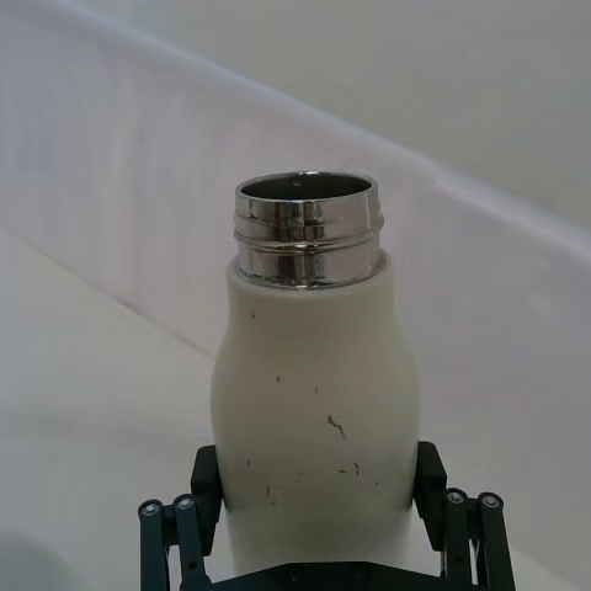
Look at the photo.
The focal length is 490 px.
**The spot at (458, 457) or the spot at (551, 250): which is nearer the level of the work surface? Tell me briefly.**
The one that's lower is the spot at (458, 457).

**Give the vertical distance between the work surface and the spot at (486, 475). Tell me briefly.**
Measured up from the work surface, the spot at (486, 475) is at 5.4 cm.

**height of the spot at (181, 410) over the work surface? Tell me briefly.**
The spot at (181, 410) is 0.0 cm above the work surface.

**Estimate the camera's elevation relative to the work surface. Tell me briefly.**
The lens's height over the work surface is 28.9 cm.

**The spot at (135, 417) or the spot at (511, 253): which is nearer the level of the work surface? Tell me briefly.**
The one that's lower is the spot at (135, 417).

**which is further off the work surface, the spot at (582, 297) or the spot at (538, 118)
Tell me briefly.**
The one that's higher is the spot at (538, 118).

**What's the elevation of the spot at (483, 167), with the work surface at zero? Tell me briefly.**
Relative to the work surface, the height of the spot at (483, 167) is 32.1 cm.

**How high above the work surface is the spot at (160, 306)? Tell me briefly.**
The spot at (160, 306) is 3.0 cm above the work surface.

